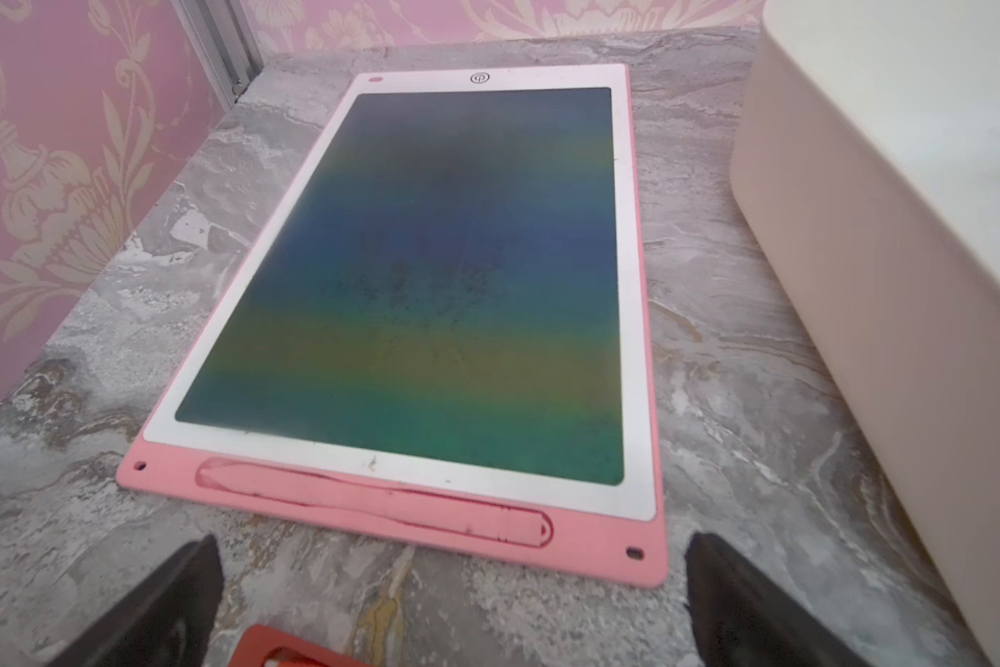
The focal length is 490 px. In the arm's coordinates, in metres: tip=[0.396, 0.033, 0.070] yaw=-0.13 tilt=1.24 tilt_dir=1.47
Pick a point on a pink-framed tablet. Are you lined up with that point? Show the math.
Pink-framed tablet: at (411, 389)
Spot straight below the gripper: (474, 629)
Error right in the picture ~ -0.021 m
Error up in the picture ~ 0.072 m
Picture right, in the arm's axes = (cos(yaw), sin(yaw)) = (cos(-0.13), sin(-0.13)) = (0.992, -0.130)
Picture up, in the arm's axes = (-sin(yaw), cos(yaw)) = (0.130, 0.992)
Move = error right * picture right + error up * picture up = -0.021 * (0.992, -0.130) + 0.072 * (0.130, 0.992) = (-0.011, 0.074) m
New position = tip + move = (0.396, 0.033) + (-0.011, 0.074) = (0.385, 0.107) m
Distance to move = sqrt((-0.011)**2 + 0.074**2) = 0.075 m
Lined up (within 0.02 m)? 0.075 >= 0.02, so no
